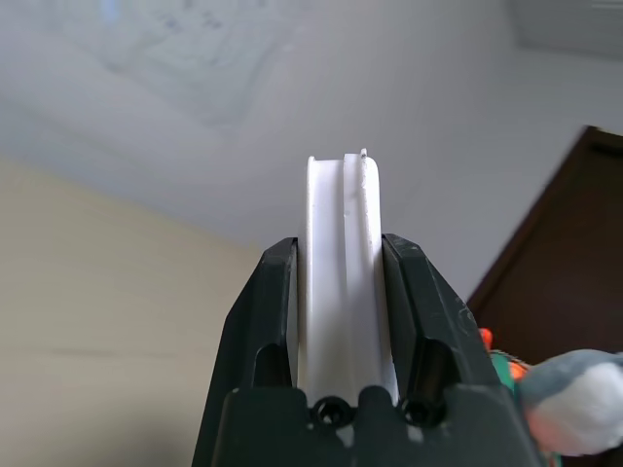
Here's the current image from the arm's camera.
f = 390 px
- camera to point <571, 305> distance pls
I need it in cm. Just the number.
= 200.2
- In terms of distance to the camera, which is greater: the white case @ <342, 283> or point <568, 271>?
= point <568, 271>
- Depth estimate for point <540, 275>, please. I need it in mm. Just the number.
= 2104
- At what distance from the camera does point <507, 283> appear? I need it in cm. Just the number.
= 220.6
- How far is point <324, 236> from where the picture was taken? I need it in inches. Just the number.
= 4.2
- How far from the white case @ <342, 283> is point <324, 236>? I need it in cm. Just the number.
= 1.4
